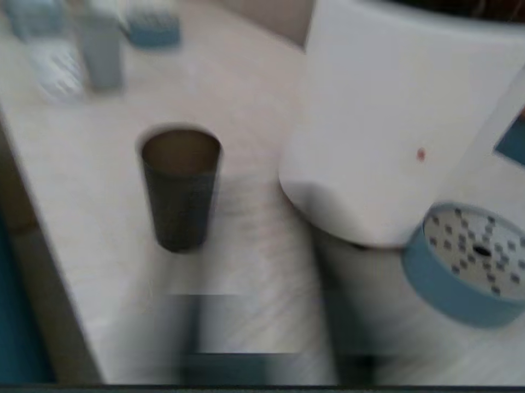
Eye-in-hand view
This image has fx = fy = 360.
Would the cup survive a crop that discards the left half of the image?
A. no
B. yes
A
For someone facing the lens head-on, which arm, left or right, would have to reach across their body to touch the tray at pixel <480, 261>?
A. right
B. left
A
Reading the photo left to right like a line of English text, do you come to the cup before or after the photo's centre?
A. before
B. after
A
